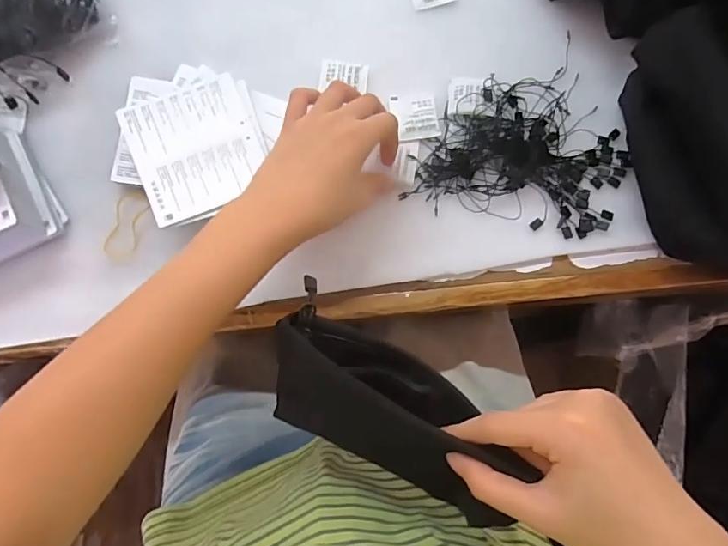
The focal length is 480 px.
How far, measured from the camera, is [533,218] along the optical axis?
394mm

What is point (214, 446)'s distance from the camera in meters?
0.422

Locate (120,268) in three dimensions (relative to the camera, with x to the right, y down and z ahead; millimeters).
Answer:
(-190, -3, 397)

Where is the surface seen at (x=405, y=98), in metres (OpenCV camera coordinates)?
(0.037, -0.149, 0.415)

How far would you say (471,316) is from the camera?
0.493m

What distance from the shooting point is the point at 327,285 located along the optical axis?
0.385m

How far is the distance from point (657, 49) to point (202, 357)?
48.1 centimetres

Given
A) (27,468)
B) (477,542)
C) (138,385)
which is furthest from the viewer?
(477,542)

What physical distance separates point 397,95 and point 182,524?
381 millimetres

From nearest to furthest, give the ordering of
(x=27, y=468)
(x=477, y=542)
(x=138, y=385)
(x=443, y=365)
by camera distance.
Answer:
(x=27, y=468)
(x=138, y=385)
(x=477, y=542)
(x=443, y=365)

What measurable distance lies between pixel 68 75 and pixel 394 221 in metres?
0.292

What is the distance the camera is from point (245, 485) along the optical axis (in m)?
0.389

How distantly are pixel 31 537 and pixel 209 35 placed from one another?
384mm

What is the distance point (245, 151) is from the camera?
1.239 feet

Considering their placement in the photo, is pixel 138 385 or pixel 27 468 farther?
pixel 138 385

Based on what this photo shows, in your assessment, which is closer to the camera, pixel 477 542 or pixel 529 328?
pixel 477 542

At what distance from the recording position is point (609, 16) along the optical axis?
39.1 centimetres

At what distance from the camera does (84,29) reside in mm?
415

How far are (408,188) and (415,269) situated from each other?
6.7cm

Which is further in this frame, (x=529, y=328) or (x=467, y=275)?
(x=529, y=328)

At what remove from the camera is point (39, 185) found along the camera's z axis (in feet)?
1.308

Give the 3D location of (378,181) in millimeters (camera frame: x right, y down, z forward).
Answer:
(12, -70, 370)

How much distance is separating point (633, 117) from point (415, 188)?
0.603 ft
